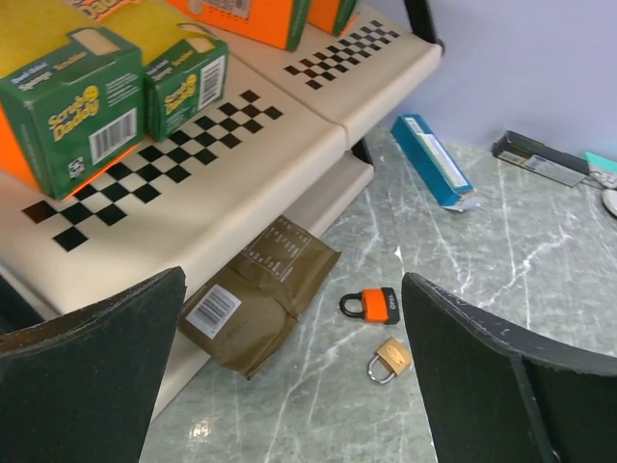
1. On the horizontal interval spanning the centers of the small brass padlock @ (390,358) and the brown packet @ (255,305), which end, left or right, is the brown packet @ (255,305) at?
Left
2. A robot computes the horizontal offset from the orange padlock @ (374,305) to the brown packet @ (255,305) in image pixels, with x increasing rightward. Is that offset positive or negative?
Negative
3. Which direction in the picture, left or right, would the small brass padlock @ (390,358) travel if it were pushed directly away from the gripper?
Right
